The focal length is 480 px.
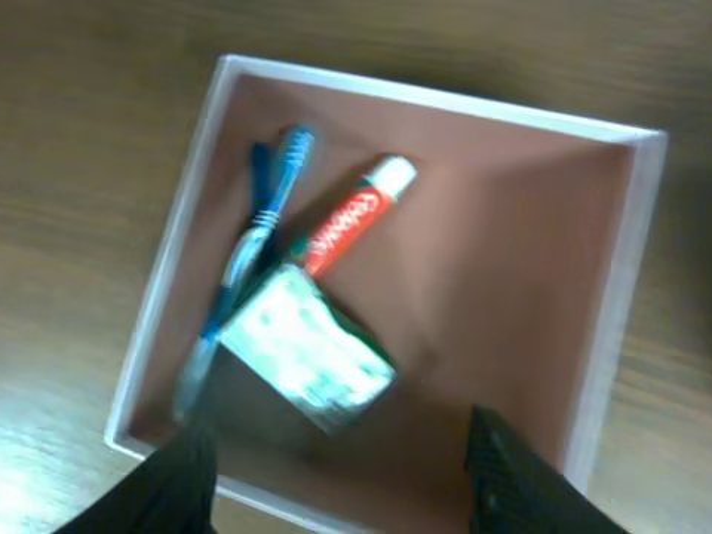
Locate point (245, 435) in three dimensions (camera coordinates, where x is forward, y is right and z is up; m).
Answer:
(0.289, -0.068, -0.103)

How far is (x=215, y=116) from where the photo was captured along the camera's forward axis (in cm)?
23.1

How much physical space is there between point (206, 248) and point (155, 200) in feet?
0.315

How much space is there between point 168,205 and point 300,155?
101 millimetres

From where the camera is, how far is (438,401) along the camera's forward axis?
283 mm

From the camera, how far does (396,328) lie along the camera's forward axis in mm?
291

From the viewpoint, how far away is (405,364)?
28.8cm

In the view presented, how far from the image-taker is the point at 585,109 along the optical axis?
0.298 m

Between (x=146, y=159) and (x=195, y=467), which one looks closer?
(x=195, y=467)

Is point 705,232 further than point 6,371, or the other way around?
point 6,371

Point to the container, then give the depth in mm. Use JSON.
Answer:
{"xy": [521, 267], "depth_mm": 288}

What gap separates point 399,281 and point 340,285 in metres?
0.036

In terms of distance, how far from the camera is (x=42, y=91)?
1.127 ft

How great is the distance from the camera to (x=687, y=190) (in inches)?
11.25

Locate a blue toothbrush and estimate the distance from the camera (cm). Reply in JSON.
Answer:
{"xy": [252, 244], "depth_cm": 28.2}

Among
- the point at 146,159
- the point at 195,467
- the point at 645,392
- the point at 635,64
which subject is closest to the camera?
the point at 195,467

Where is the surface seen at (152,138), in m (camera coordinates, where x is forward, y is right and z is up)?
(0.328, -0.143, 0.090)

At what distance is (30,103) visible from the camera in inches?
13.52

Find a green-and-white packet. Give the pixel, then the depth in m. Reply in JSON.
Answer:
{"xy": [303, 344], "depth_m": 0.255}

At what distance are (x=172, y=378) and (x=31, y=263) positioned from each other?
0.535 ft

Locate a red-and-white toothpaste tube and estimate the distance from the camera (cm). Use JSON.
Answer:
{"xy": [356, 220], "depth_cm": 28.3}
